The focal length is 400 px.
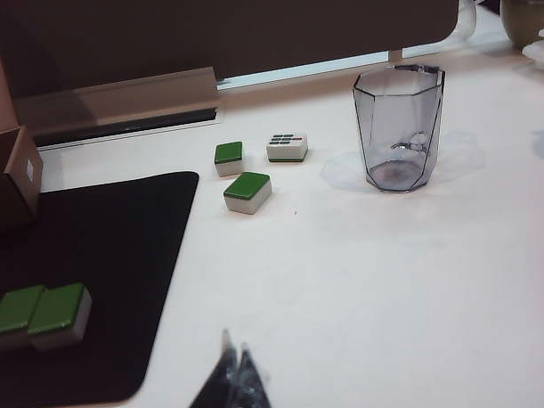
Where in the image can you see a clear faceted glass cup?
(400, 128)

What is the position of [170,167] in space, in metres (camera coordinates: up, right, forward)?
(0.046, -0.129, 0.517)

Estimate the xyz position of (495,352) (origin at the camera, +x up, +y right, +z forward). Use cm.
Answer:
(-9.0, 13.6, 24.7)

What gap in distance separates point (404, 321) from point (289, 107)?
0.419 m

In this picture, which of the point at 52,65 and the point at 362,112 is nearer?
the point at 362,112

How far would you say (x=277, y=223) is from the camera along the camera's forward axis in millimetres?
386

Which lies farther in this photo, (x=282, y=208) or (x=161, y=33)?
(x=161, y=33)

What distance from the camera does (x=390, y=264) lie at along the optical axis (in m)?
0.320

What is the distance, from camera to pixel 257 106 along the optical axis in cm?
64.3

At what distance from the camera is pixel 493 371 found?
0.779ft

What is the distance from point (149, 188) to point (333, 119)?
10.29 inches

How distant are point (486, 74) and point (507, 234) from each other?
1.230 feet

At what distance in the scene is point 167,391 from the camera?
262 millimetres

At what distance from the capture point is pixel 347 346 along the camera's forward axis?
267 mm

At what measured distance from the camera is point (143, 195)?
0.466m

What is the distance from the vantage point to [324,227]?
370 millimetres

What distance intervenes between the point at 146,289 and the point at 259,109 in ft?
1.242
